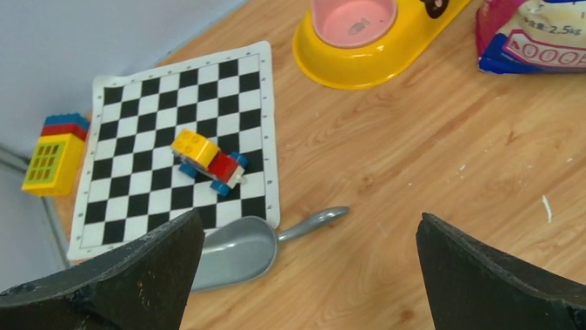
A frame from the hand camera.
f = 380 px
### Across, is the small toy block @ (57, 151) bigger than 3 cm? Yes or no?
Yes.

